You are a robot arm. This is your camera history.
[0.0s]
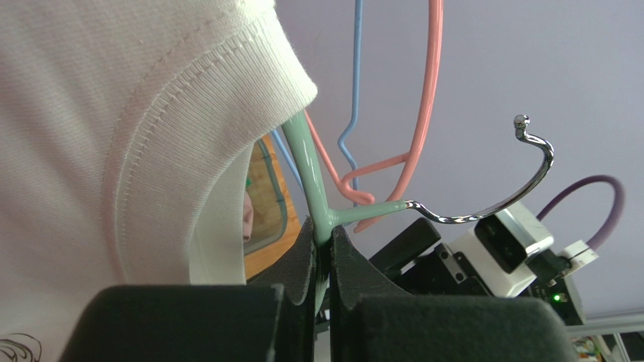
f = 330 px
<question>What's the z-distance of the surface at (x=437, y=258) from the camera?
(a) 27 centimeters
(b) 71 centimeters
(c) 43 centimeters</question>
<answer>a</answer>
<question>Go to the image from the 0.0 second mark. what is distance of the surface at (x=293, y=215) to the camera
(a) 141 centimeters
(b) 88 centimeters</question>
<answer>b</answer>
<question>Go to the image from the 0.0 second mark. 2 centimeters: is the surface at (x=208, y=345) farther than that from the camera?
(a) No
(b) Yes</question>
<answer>b</answer>
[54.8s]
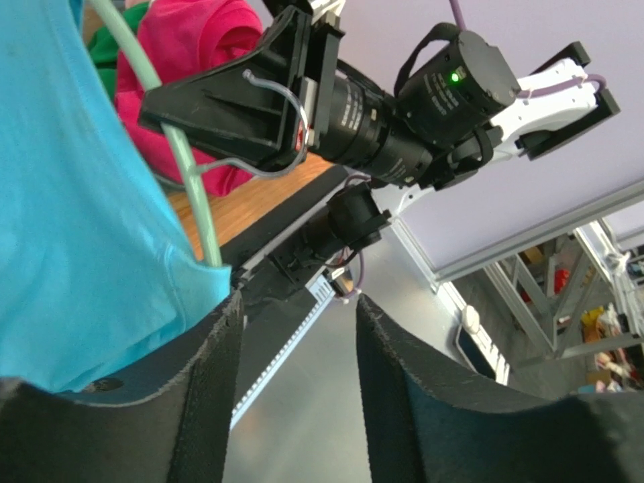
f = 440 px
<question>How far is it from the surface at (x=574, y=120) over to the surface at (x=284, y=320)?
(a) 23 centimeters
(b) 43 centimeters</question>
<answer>b</answer>
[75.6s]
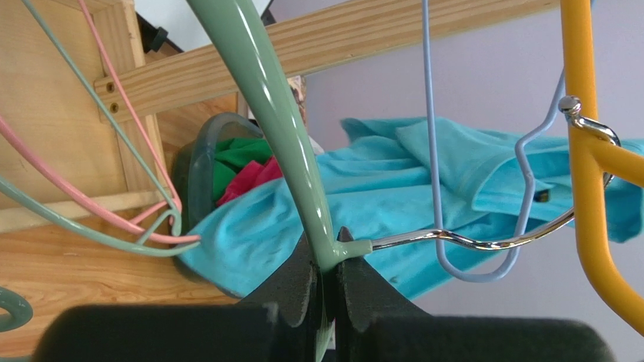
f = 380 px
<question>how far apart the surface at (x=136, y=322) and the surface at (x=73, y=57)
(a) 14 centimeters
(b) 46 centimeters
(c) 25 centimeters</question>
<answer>b</answer>
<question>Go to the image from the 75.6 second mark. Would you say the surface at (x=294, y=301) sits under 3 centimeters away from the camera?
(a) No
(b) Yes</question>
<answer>a</answer>
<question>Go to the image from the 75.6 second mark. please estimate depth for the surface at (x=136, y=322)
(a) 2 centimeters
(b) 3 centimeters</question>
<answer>b</answer>
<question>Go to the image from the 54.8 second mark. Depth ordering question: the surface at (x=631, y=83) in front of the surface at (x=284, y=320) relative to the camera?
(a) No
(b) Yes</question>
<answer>a</answer>
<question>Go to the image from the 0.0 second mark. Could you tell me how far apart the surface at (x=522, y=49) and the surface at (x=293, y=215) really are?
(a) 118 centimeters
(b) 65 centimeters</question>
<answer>b</answer>
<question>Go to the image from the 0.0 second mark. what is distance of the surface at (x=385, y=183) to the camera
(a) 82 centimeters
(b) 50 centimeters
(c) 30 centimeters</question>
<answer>a</answer>
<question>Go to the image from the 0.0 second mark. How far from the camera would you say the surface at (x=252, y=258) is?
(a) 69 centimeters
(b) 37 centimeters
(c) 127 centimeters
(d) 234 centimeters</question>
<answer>a</answer>
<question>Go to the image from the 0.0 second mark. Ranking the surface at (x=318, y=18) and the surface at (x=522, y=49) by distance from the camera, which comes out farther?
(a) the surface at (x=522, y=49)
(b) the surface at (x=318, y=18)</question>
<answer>b</answer>
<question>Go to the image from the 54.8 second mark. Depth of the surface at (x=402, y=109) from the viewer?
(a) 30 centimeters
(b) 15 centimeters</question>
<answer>a</answer>
